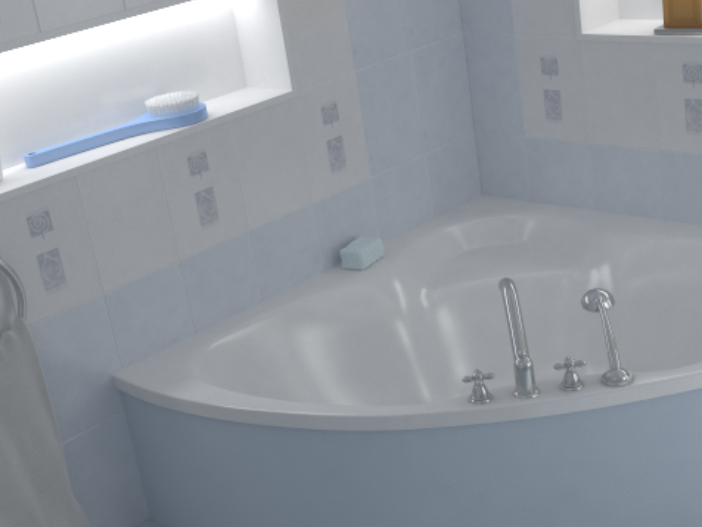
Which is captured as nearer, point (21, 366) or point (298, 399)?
point (21, 366)

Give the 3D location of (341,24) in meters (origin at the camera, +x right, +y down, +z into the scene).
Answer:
(-0.03, -0.70, 3.88)

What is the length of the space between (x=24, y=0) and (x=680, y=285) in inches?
77.1

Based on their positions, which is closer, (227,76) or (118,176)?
(118,176)

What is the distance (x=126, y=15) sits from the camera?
11.0 feet

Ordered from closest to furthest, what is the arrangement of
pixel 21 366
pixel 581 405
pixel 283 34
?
pixel 581 405 < pixel 21 366 < pixel 283 34

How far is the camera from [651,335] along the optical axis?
12.5ft

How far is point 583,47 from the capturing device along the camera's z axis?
3.95 metres

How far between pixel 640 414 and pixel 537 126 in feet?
4.68

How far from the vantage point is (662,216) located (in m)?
3.94

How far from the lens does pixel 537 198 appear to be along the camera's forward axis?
428 centimetres

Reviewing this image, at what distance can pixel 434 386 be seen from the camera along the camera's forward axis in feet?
12.7

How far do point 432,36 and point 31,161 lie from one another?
1.42 meters

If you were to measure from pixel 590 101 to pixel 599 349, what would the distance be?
29.9 inches

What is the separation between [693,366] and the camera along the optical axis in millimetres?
2993

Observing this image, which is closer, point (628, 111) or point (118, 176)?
point (118, 176)

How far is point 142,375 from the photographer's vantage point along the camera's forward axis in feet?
11.3

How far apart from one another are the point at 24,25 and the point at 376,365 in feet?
4.55

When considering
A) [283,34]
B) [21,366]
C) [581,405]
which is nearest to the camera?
[581,405]

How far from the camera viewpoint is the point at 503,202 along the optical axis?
4.33 m

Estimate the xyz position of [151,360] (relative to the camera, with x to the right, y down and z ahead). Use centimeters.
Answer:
(-53, 26, 352)

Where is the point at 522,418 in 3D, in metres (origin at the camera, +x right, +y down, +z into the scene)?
(0.39, 0.35, 2.96)

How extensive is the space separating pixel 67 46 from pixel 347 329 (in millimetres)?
1109
